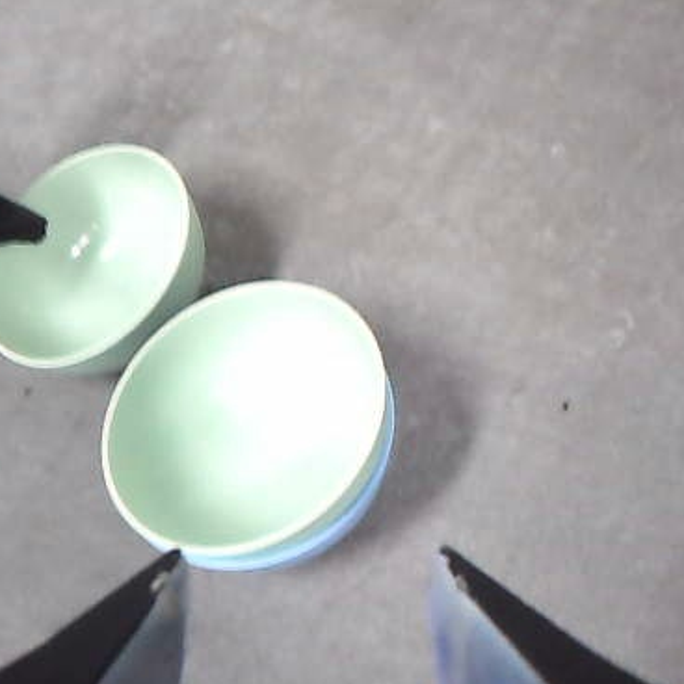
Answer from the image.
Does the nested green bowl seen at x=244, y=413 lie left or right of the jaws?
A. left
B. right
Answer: A. left
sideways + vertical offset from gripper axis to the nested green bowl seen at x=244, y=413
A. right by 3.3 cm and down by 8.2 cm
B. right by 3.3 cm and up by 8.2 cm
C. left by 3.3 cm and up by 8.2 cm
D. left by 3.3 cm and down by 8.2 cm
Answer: D. left by 3.3 cm and down by 8.2 cm
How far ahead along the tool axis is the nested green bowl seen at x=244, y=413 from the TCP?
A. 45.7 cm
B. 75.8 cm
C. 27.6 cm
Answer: C. 27.6 cm
